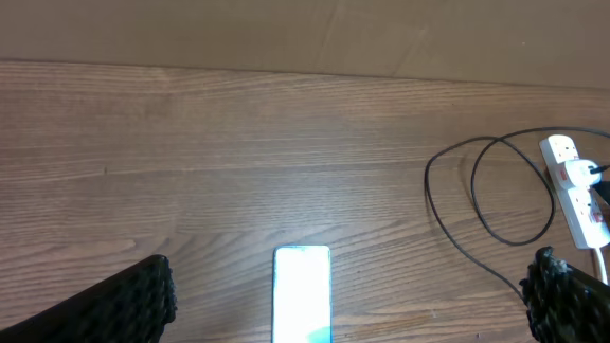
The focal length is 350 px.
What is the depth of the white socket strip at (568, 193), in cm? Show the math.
True size ≈ 5.4 cm
Edges: (559, 197), (586, 187)
Apparent size = sqrt((586 - 559)^2 + (197 - 187)^2) = 29 px
Depth = focal length * true size / apparent size = 350 * 5.4 / 29 = 65.2 cm
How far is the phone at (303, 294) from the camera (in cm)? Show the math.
True size ≈ 7.5 cm
Edges: (273, 294), (330, 294)
Apparent size = 330 - 273 = 57 px
Depth = focal length * true size / apparent size = 350 * 7.5 / 57 = 46.1 cm
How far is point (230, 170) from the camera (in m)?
0.489
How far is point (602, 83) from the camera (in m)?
0.752
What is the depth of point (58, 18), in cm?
41.4
